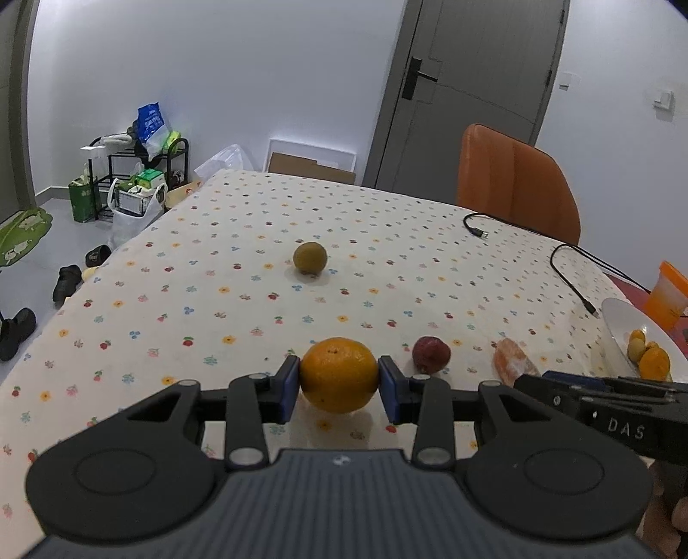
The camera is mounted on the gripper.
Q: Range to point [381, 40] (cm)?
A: about 121.6 cm
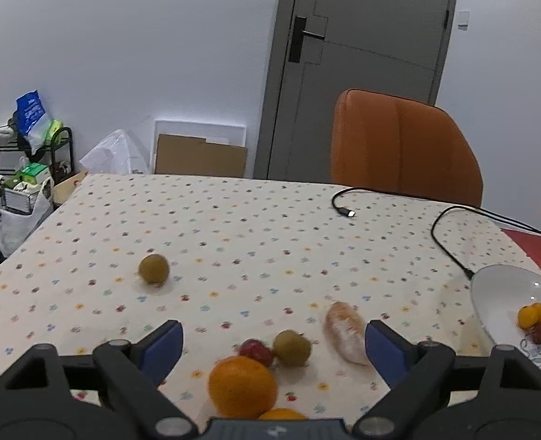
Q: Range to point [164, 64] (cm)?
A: about 150.8 cm
